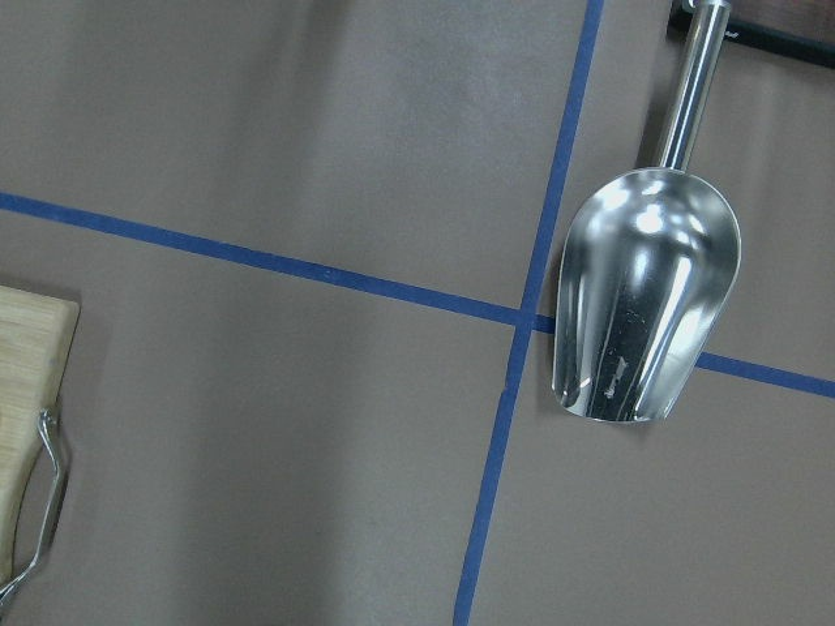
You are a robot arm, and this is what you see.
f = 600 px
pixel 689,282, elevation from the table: 0.038 m
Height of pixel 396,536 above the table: 0.000 m
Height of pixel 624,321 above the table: 0.029 m
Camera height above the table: 0.362 m
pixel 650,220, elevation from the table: 0.041 m
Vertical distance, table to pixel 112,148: 0.000 m
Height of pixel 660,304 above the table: 0.034 m
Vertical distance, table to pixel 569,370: 0.016 m
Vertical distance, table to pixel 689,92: 0.046 m
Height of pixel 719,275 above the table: 0.041 m
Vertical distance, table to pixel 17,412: 0.017 m
